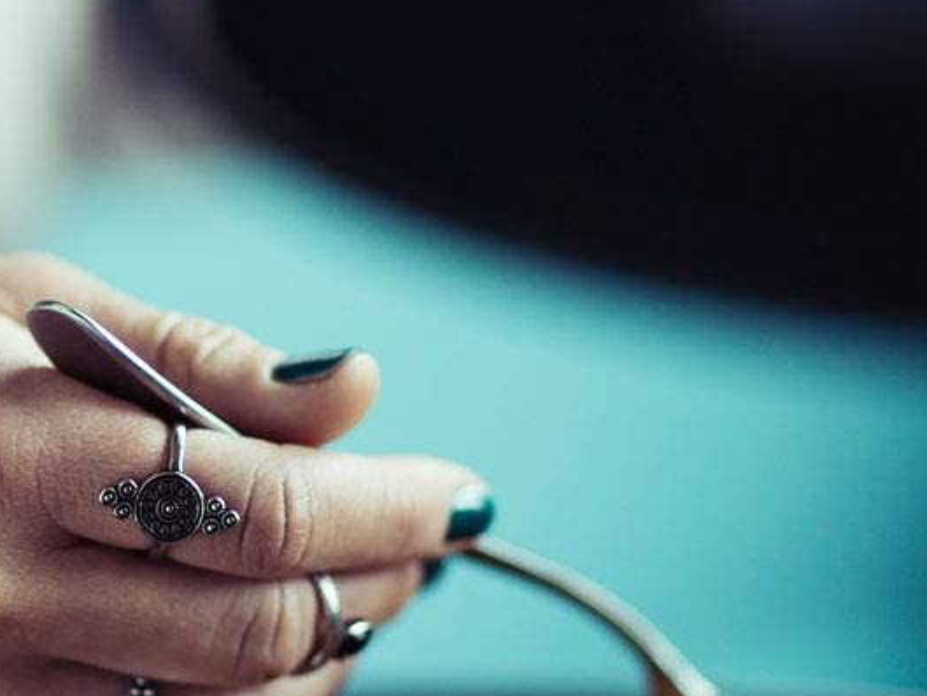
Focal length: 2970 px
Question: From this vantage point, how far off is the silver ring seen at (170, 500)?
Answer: 46.7 centimetres or so.

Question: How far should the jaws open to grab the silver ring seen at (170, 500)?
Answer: About 2.2 centimetres.

